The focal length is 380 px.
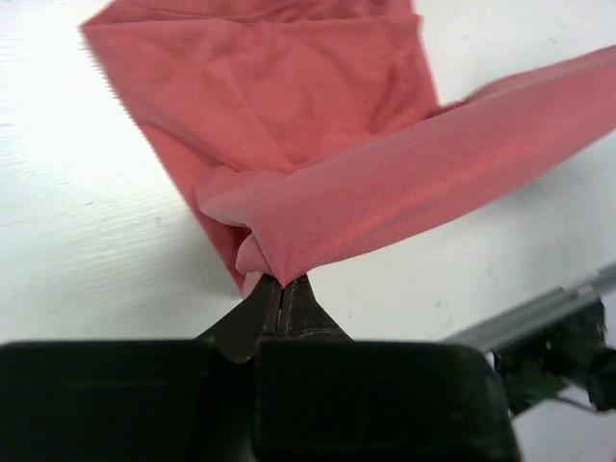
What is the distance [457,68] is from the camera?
37.6 centimetres

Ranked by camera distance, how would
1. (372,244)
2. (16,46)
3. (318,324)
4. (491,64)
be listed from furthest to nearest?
(491,64) → (16,46) → (372,244) → (318,324)

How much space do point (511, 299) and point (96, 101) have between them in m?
0.475

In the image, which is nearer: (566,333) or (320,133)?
(320,133)

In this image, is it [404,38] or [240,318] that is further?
[404,38]

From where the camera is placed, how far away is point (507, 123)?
152 mm

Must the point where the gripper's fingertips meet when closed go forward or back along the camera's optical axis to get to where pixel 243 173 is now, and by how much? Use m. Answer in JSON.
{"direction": "forward", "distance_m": 0.144}

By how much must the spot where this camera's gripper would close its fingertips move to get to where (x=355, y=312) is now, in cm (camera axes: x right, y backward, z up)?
(6.0, -22.5, -6.0)

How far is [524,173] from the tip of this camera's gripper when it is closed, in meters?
0.113

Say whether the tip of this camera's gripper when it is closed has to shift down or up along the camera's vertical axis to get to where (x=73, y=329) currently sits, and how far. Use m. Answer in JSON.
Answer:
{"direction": "down", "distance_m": 0.055}

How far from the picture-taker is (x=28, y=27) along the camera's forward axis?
246mm

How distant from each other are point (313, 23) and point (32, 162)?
0.238m

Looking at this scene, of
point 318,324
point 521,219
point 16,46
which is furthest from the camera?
point 521,219

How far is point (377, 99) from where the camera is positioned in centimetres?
34.5

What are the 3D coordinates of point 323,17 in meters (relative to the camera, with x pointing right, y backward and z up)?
(0.019, -0.314, 0.182)

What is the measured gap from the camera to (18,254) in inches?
10.36

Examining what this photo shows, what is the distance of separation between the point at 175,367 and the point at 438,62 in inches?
15.96

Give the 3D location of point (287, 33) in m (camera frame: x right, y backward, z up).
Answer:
(-0.011, -0.306, 0.164)

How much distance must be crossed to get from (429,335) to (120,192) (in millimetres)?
338

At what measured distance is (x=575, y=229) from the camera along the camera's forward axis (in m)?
0.479

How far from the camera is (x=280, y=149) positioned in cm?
31.2

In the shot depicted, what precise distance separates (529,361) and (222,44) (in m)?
0.477

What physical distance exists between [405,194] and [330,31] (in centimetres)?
23.7

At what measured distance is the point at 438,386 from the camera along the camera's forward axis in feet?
0.105

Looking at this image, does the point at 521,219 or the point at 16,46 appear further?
the point at 521,219

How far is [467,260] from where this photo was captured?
0.419 metres

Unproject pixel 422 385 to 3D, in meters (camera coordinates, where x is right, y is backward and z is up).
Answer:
(0.010, -0.032, -0.013)
